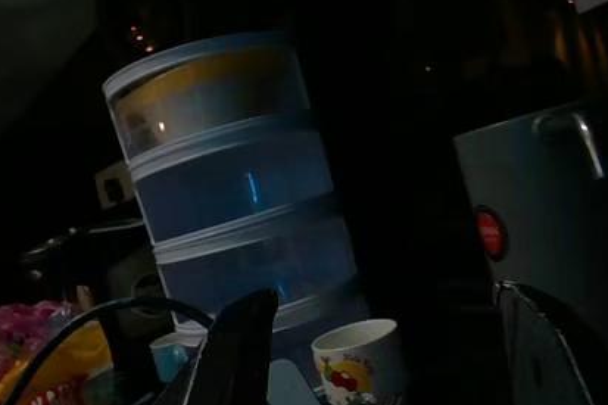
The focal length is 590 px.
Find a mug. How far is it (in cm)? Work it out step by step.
Pixel: (358, 358)
Edge pixels: (318, 371), (401, 352)
Size in pixels = sqrt((401 - 318)^2 + (371 - 352)^2) = 85 px
Actual size ≈ 8.0 cm
Depth = focal length * actual size / size in pixels = 590 * 8.0 / 85 = 55.5 cm
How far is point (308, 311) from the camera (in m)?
0.632
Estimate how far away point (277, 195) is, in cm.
64.1
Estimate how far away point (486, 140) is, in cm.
45.2
